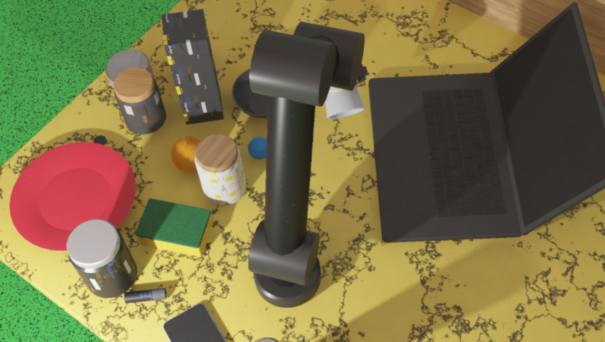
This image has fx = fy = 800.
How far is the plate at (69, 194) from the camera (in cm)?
133.5
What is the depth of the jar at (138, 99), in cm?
144.7
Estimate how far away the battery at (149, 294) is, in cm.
129.5
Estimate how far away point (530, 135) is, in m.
1.354
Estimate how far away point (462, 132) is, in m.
1.424
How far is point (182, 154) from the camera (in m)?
1.375
